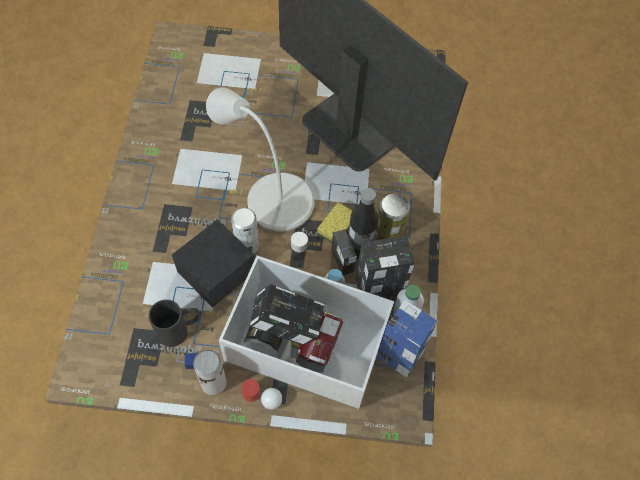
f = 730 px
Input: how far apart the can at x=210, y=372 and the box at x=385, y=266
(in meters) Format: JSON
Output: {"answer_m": 0.40}
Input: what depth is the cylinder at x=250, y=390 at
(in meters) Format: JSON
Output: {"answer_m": 1.46}
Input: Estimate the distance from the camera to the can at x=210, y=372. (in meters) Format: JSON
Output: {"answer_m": 1.38}
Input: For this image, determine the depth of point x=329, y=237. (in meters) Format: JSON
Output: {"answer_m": 1.66}
